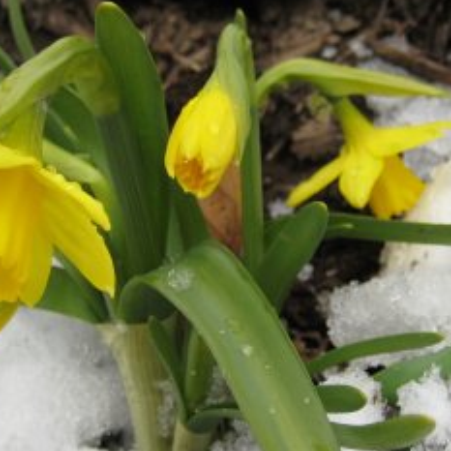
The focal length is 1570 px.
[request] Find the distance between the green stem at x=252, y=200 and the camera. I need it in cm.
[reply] roughly 33.2 cm
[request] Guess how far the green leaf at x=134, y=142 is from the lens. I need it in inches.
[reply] roughly 12.7 in
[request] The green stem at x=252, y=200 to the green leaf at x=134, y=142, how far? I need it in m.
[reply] roughly 0.029 m
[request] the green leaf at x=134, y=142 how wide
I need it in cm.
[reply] roughly 1.3 cm
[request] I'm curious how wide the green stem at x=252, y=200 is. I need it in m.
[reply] roughly 0.005 m
